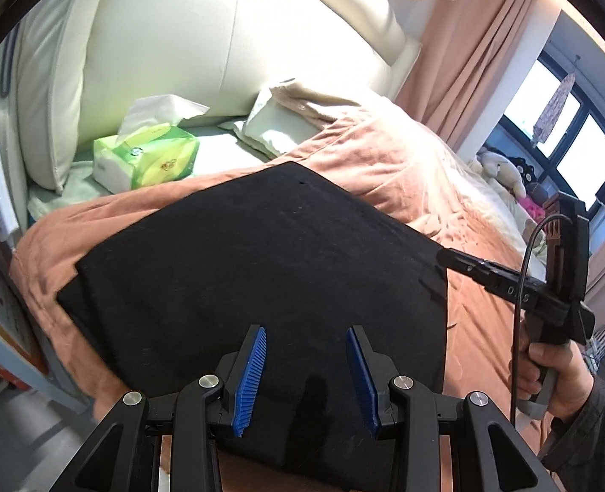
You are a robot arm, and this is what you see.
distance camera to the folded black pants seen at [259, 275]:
6.7 inches
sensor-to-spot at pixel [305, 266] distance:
7.6 inches
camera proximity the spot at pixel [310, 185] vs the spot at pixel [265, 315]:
The spot at pixel [265, 315]
